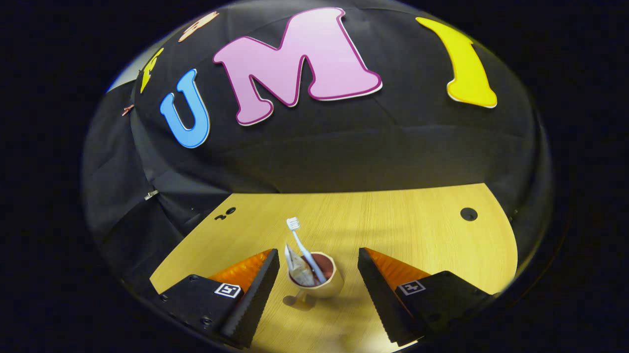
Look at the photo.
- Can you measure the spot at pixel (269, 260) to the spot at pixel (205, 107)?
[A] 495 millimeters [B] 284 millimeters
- [A]
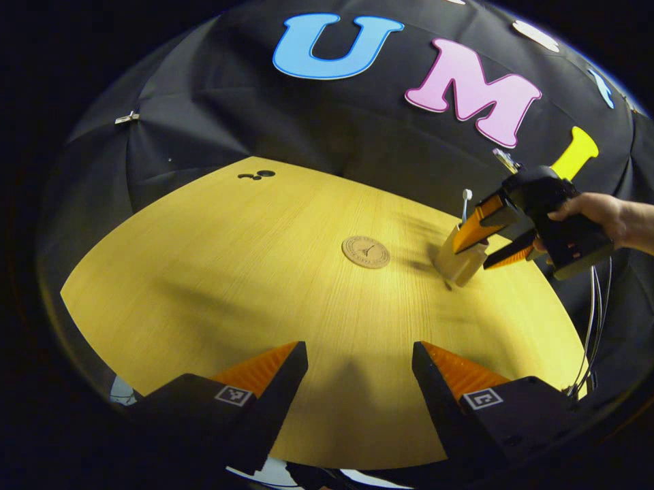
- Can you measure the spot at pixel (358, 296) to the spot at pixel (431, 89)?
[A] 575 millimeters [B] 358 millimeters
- [A]
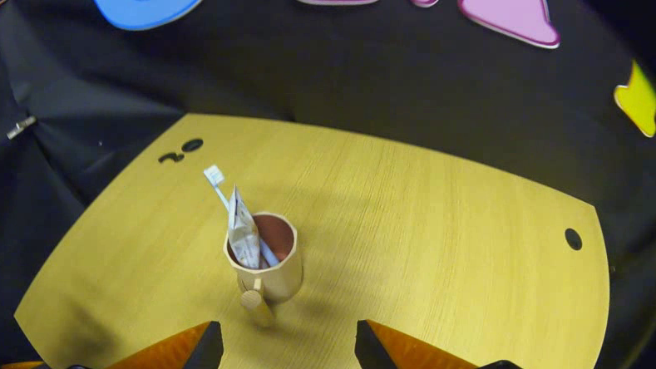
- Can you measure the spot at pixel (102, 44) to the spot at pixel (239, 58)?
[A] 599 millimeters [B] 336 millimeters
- [B]
